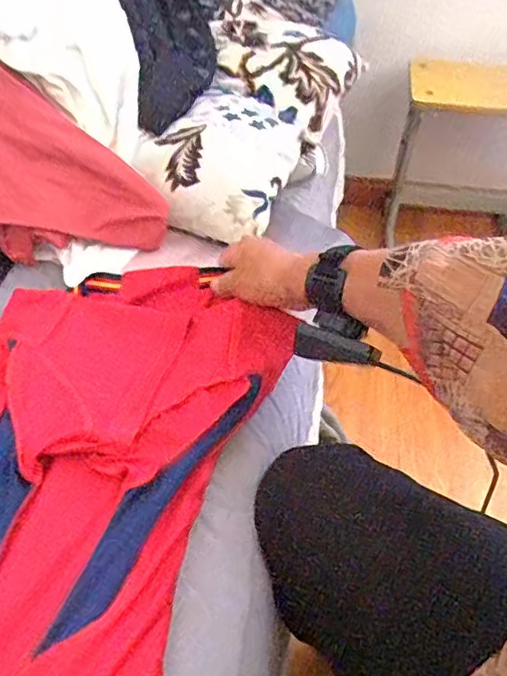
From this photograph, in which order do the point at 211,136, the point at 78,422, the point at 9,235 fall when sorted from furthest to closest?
the point at 211,136 > the point at 9,235 > the point at 78,422

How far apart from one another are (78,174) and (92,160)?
0.068 feet

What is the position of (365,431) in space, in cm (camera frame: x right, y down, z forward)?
(19.6, 16.5, 97.0)

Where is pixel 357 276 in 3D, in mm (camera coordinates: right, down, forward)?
(78, -45, 419)

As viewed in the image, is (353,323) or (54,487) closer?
(54,487)

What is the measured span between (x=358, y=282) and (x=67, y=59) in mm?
443

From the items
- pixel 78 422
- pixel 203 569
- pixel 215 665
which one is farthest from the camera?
pixel 78 422

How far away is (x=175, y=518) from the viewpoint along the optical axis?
0.396 metres

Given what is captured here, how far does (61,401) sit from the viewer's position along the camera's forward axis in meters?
0.454

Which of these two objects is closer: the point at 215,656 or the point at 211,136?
the point at 215,656

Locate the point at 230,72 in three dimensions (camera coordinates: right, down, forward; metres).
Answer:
(-0.031, -0.365, 0.803)

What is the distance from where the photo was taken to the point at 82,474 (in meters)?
0.402

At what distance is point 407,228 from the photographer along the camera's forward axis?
1366 millimetres

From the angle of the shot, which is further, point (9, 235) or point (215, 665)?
point (9, 235)

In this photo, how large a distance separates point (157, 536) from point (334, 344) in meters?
0.207

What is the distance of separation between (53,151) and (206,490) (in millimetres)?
403

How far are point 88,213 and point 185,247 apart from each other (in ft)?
0.357

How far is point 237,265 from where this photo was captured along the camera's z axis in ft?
1.691

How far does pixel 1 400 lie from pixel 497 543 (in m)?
0.401

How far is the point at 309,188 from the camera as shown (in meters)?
0.790

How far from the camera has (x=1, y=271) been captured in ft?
2.057

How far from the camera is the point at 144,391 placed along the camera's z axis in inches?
18.31

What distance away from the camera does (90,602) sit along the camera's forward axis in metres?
0.354
